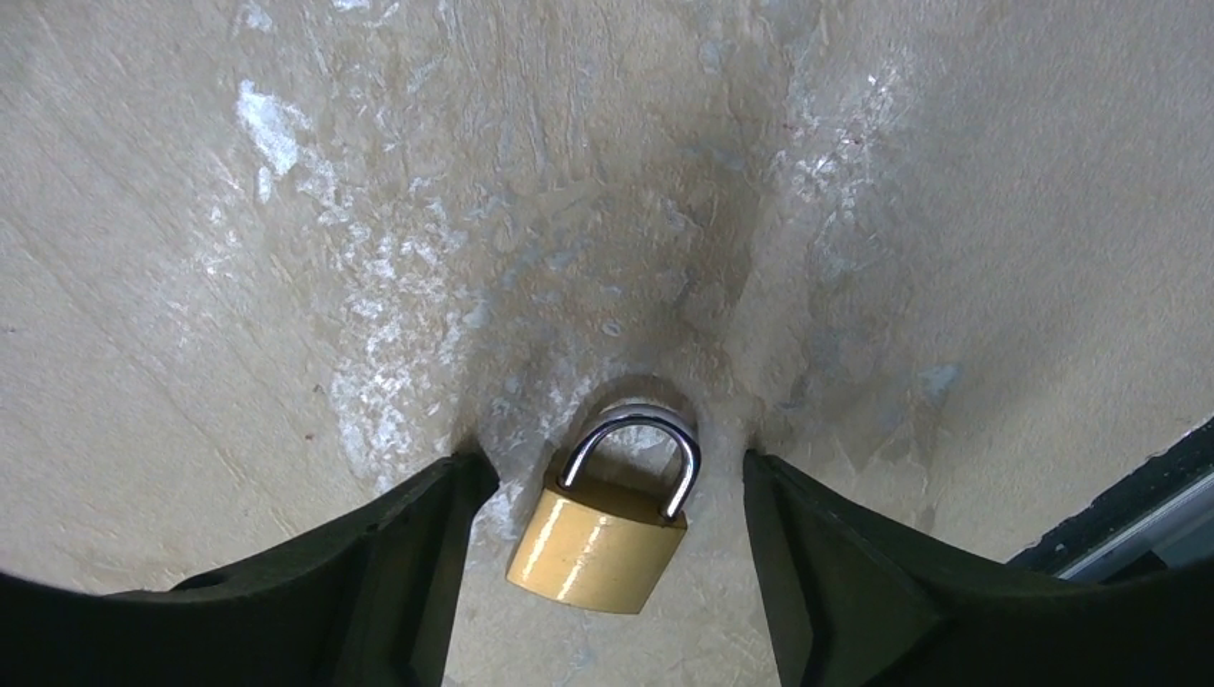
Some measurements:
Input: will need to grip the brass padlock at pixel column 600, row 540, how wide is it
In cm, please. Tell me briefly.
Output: The brass padlock at pixel column 600, row 540 is roughly 3.6 centimeters across.
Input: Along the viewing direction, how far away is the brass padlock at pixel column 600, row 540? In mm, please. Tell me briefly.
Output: Measured from the camera, the brass padlock at pixel column 600, row 540 is 146 millimeters away.
